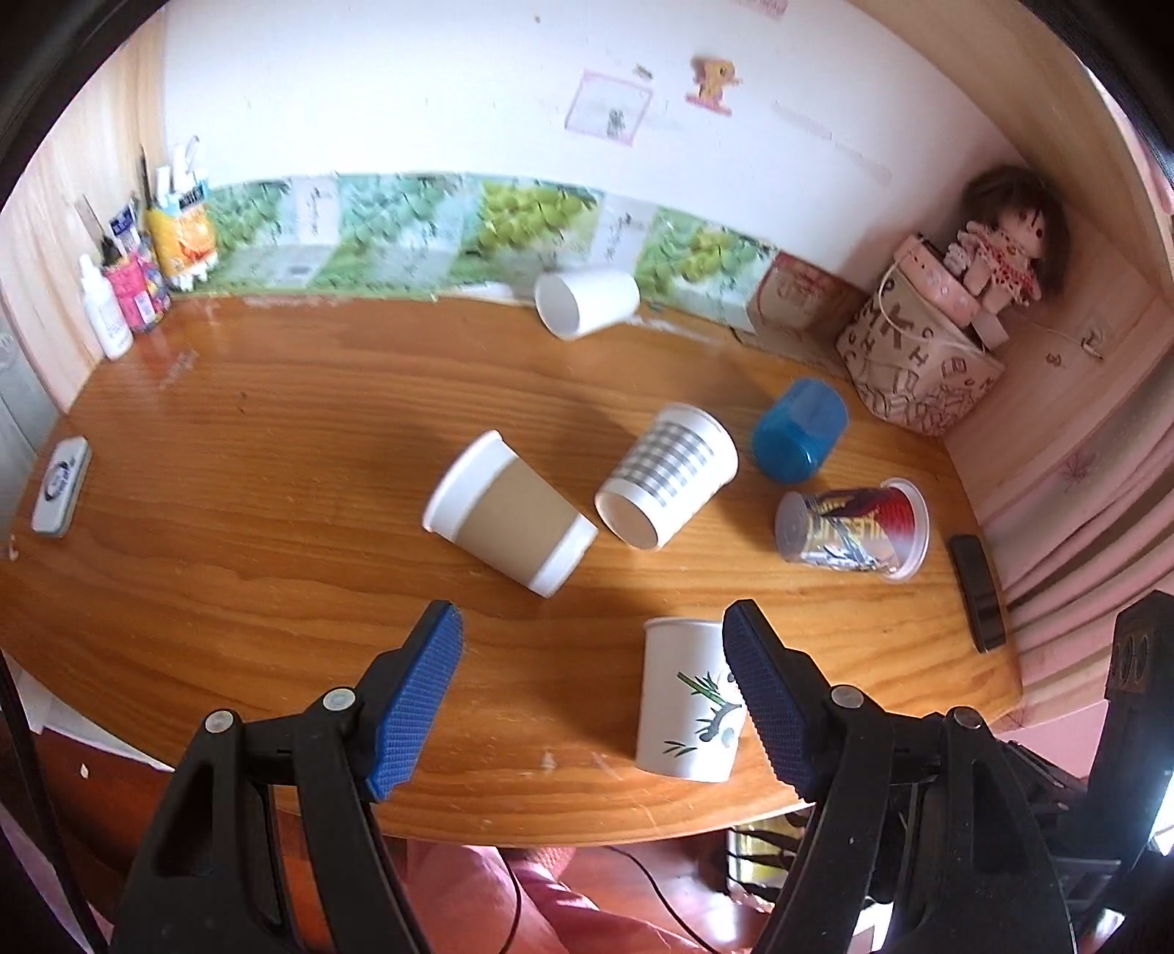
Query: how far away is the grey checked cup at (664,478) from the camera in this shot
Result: Looks like 10.9 in.
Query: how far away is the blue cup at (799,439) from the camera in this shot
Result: Looks like 13.6 in.
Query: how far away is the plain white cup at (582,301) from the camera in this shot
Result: Looks like 14.8 in.
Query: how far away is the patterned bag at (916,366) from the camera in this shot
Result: Looks like 16.7 in.
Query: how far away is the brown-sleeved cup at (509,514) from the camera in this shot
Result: Looks like 9.4 in.
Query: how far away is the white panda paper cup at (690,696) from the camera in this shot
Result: Looks like 8.2 in.
